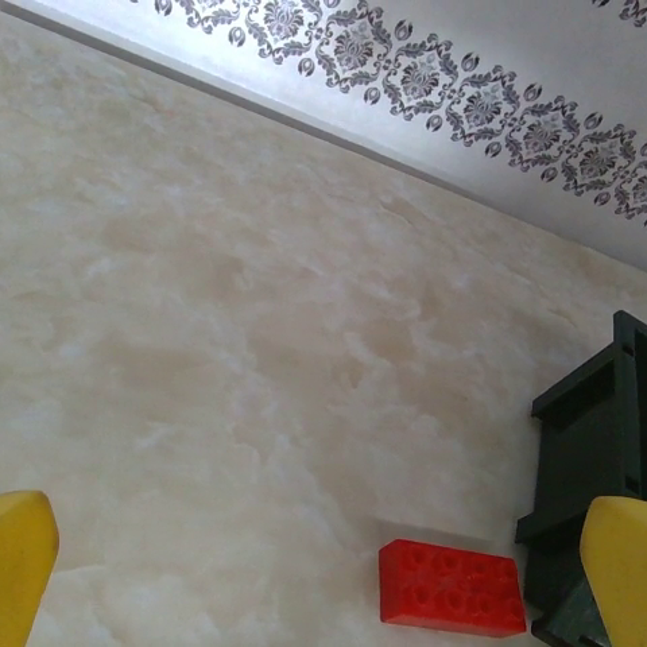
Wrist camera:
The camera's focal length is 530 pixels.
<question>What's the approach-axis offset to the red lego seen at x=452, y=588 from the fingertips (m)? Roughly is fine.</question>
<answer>Approximately 0.09 m</answer>
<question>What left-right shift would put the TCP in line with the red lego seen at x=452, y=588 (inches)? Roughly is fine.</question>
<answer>2 in to the right</answer>
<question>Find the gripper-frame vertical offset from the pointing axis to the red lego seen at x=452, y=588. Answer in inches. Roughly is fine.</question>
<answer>5 in down</answer>
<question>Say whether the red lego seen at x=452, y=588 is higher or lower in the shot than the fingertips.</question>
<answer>Lower</answer>
